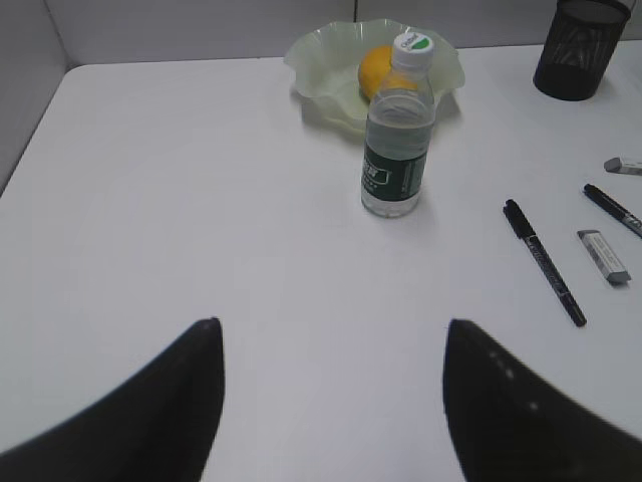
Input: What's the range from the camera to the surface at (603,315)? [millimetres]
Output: 408
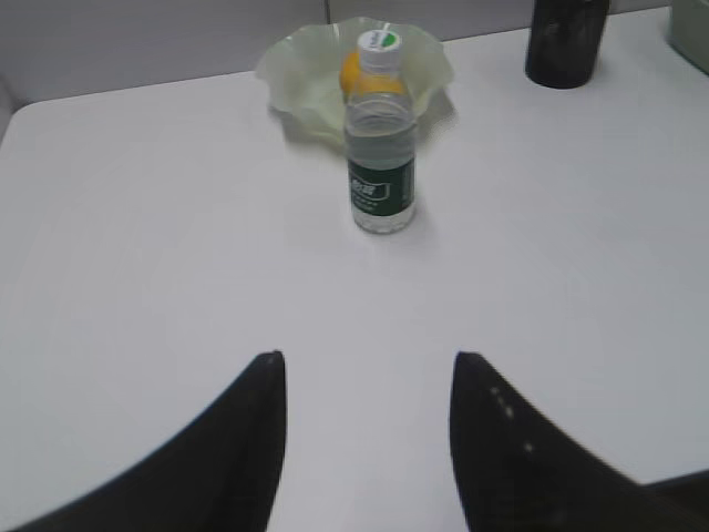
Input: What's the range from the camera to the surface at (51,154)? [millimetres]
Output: 597
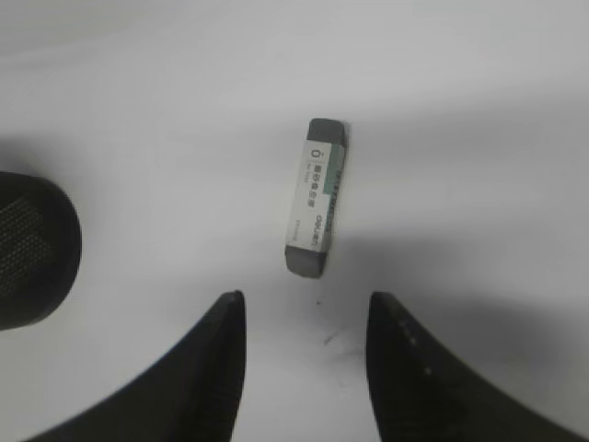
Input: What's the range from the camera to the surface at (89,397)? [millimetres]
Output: 220
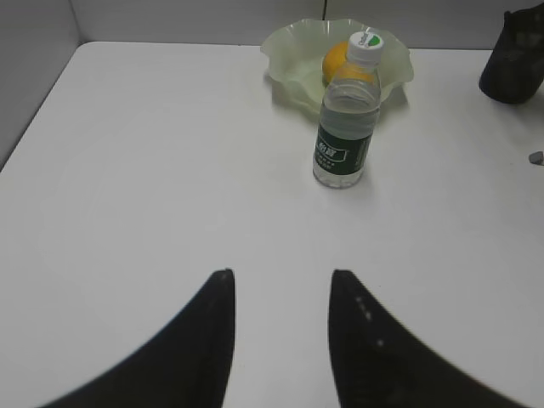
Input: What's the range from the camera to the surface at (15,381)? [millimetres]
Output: 328
